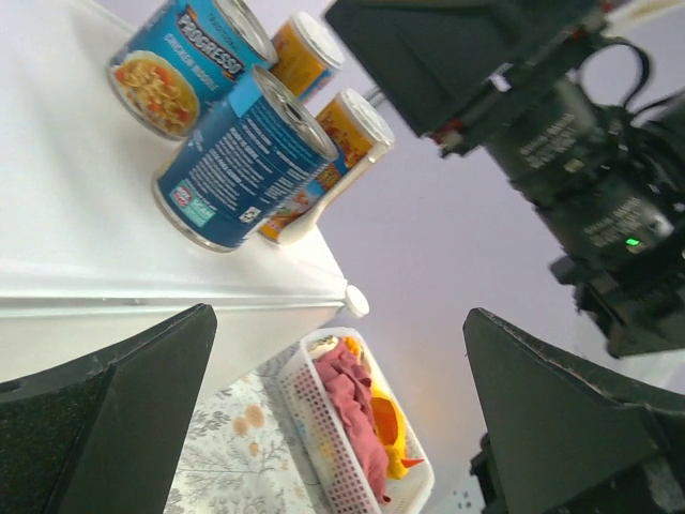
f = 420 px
[INFO] fingertip plane to the pale-lidded can at (310, 54): 0.300 metres.
[INFO] forward gap from the gripper tips along the tool axis to the blue-labelled tin at (258, 149): 0.147 metres.
[INFO] the pale-lidded can at (310, 54) horizontal side vs hand: Left.
[INFO] the blue-labelled tin at (258, 149) L-R distance from jaws: Left: 0.052 metres.
